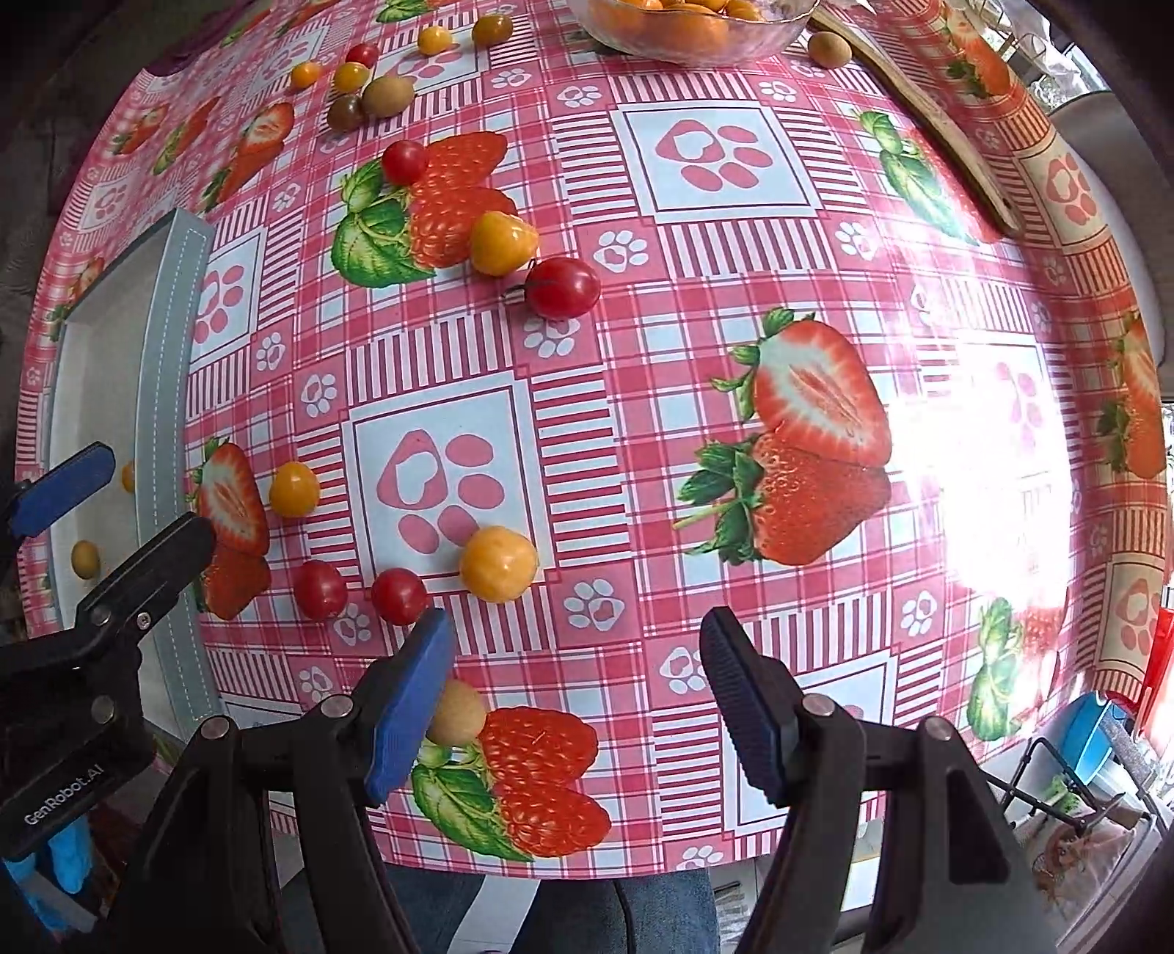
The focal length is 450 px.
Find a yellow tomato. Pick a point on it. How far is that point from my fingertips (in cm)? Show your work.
Where the fingertips would meet: at (579, 625), depth ~ 12.9 cm
Yellow tomato: at (499, 561), depth ~ 13.5 cm
Ahead = object depth - fingertip depth = 13.5 - 12.9 = 0.6 cm
Right of the fingertips ~ -2.4 cm
Down from the fingertips ~ -1.8 cm
Total distance = sqrt(ahead**2 + right**2 + down**2) = sqrt(0.6**2 + (-2.4)**2 + (-1.8)**2) = 3.1 cm
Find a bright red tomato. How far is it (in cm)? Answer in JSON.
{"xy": [397, 591], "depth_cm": 14.2}
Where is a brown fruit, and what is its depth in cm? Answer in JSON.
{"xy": [458, 720], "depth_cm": 13.7}
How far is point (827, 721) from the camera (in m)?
0.065
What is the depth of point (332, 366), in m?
0.160
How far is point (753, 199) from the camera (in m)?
0.140
